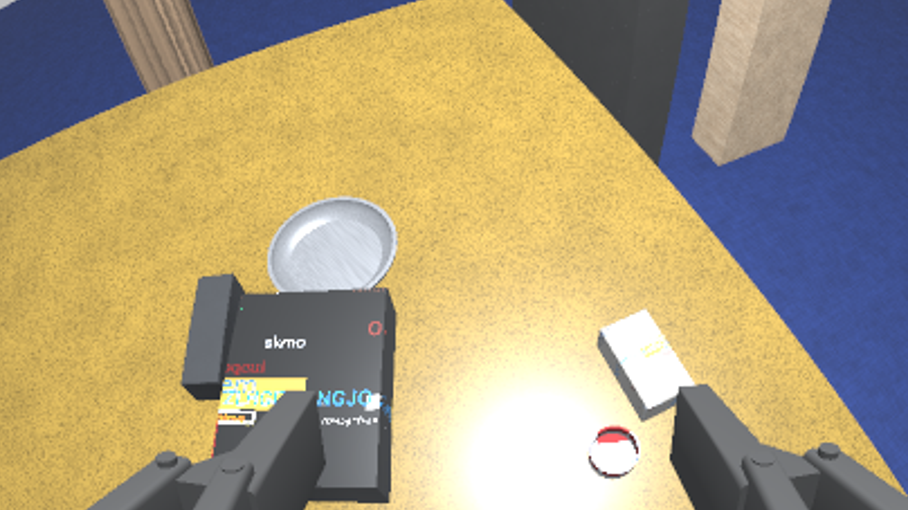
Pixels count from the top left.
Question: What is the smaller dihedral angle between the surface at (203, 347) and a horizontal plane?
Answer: about 0 degrees

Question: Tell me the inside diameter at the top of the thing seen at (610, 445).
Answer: about 3.1 cm

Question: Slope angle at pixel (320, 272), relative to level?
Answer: about 0 degrees

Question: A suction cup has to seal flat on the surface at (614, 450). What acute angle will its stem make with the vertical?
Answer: about 1 degree

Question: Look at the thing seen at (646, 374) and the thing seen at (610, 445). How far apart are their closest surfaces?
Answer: about 1.6 cm

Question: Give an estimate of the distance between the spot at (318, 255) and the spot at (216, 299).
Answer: about 9.8 cm

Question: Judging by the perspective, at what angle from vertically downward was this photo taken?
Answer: about 37 degrees

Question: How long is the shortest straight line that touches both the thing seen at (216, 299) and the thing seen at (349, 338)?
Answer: about 0.9 cm

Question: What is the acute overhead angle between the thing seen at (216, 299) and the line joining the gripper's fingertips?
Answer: about 83 degrees

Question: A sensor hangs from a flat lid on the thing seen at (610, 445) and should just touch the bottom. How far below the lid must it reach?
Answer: about 1.1 cm

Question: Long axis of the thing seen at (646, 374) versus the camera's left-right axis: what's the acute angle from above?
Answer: about 69 degrees

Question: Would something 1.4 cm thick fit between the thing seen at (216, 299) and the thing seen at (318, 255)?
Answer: yes

